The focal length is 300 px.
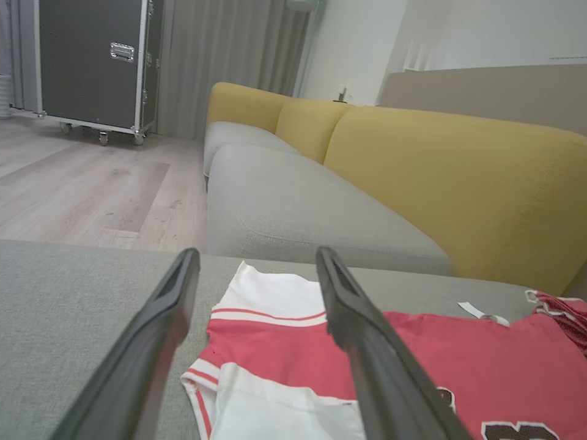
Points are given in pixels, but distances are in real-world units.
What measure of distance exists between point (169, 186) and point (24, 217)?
0.799 metres

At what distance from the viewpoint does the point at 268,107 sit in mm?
2697

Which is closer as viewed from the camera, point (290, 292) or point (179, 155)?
point (290, 292)

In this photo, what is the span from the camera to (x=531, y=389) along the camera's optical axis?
0.286 meters

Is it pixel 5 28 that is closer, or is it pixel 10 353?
pixel 10 353

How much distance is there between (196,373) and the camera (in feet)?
0.662

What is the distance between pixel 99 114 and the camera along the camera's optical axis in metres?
2.127

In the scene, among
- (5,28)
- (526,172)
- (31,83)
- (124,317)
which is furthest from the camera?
(31,83)

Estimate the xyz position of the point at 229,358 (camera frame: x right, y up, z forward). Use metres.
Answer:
(-0.049, -0.106, 0.219)

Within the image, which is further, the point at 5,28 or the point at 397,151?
the point at 5,28

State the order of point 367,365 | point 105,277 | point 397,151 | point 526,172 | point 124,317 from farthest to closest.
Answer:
point 397,151 > point 526,172 > point 105,277 > point 124,317 > point 367,365

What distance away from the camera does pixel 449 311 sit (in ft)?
1.323

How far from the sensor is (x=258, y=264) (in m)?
0.416

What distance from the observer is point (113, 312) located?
24.3 cm

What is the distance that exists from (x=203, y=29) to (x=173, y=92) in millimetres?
718

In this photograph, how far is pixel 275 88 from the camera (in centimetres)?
352.8

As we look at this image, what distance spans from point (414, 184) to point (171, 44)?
10.322 feet

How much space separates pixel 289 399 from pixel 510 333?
319 mm

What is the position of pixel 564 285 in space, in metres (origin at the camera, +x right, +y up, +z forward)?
(0.694, -0.170, 0.819)

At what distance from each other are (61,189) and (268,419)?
5.213 feet

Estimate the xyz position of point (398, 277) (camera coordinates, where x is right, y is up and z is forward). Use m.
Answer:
(0.164, -0.090, 0.488)

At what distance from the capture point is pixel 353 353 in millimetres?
77
